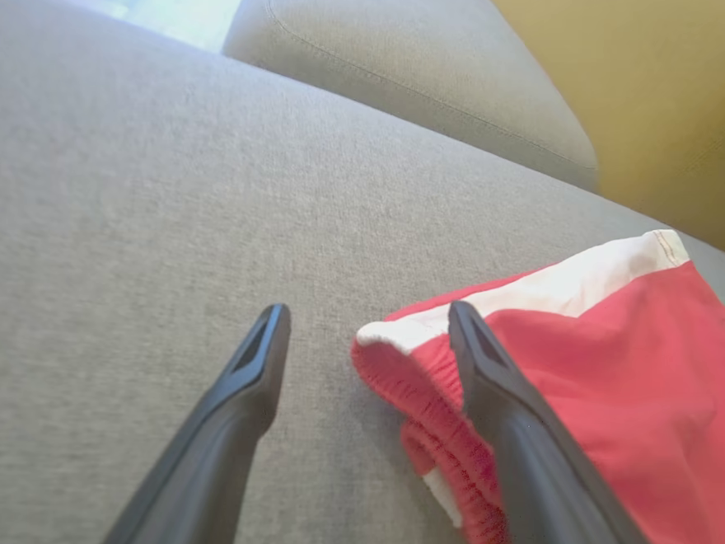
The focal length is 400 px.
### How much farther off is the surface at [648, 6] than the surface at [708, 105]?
Approx. 12.2 cm.

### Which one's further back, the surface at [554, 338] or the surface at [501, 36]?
The surface at [501, 36].

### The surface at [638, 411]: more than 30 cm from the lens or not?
No.

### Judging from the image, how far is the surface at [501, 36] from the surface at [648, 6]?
Approx. 24.6 cm.

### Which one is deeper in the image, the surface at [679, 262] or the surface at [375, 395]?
The surface at [679, 262].

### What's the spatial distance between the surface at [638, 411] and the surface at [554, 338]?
Approx. 4.2 cm.

